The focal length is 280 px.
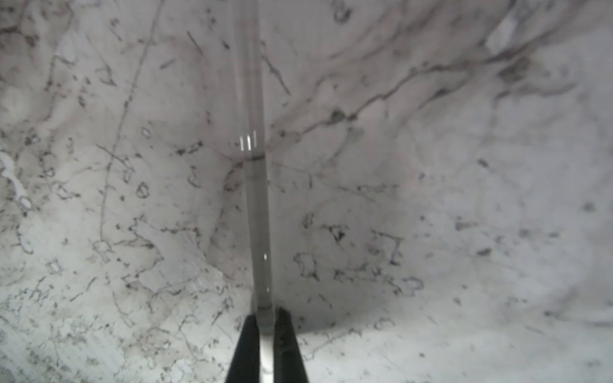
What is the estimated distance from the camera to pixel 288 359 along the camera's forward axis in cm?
7.4

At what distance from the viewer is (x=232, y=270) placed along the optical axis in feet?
0.29

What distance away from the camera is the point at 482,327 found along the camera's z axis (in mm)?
94

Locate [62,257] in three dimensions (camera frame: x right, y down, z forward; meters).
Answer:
(-0.093, 0.024, 0.092)

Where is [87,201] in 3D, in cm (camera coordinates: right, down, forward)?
(-7.3, 0.3, 8.1)

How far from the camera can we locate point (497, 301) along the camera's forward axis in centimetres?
8.9

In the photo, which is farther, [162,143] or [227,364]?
[227,364]

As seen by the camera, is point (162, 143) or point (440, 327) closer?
point (162, 143)

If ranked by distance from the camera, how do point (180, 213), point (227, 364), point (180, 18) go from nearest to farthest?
point (180, 18) → point (180, 213) → point (227, 364)

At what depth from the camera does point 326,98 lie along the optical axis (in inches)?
2.62

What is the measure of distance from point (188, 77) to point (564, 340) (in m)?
0.12

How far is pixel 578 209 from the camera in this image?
0.08m

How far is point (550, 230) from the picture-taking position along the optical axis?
0.260 ft

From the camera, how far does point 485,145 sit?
7.1 centimetres

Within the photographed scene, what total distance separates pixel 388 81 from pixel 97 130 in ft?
0.26

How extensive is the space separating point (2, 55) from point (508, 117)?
5.16 inches

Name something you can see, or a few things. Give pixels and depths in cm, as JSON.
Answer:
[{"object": "thin stick", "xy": [254, 110], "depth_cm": 6.8}]
